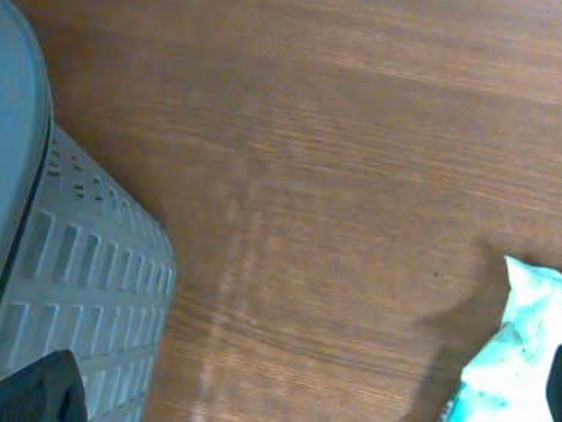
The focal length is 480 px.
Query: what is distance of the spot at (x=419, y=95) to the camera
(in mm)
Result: Roughly 440 mm from the viewpoint.
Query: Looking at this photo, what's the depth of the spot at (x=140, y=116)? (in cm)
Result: Approximately 48.2 cm.
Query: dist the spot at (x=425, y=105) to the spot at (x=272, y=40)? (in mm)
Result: It's about 168 mm.
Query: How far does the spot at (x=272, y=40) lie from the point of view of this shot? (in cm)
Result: 47.9 cm from the camera.
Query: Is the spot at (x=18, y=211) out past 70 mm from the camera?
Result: Yes
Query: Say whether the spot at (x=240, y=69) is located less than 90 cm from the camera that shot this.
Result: Yes
